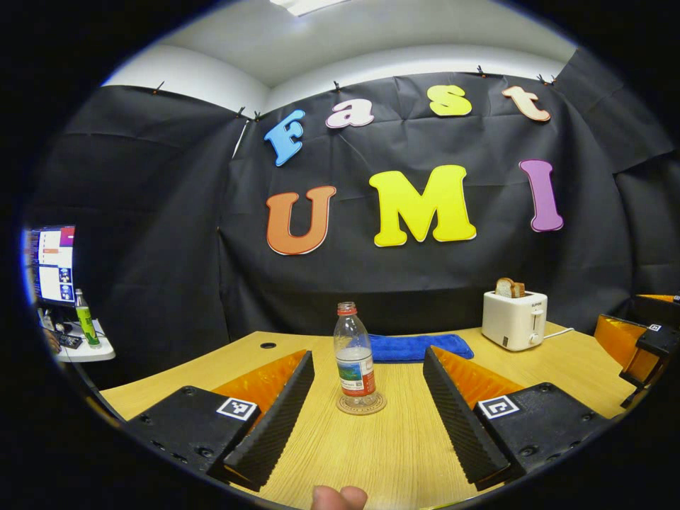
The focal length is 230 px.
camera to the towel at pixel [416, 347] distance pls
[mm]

Around 521 mm.

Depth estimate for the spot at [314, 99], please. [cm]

It's roughly 97.1 cm from the lens.

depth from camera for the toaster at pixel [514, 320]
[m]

0.387 m or so.

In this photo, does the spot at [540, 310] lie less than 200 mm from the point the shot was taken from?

Nope

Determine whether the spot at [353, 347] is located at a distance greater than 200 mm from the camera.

Yep

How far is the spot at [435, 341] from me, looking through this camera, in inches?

I'd say 21.1 in.

